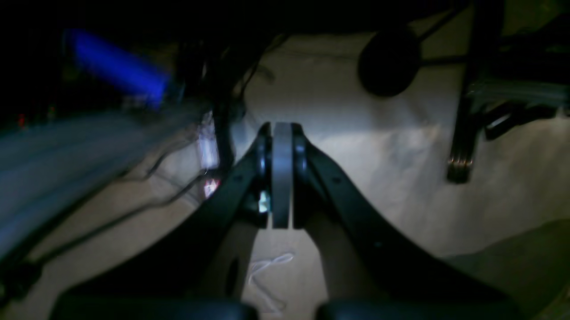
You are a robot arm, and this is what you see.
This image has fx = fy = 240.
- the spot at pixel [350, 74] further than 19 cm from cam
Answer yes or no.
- yes
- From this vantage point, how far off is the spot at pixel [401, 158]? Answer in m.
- I'd say 0.371 m.
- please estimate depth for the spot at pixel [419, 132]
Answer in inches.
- The spot at pixel [419, 132] sits about 14.3 in away.
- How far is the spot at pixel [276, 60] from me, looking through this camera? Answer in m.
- Around 0.313 m.
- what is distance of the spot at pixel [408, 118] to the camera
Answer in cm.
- Approximately 35.5 cm.
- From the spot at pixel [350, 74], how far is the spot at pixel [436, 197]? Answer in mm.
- Around 243 mm, point to point.
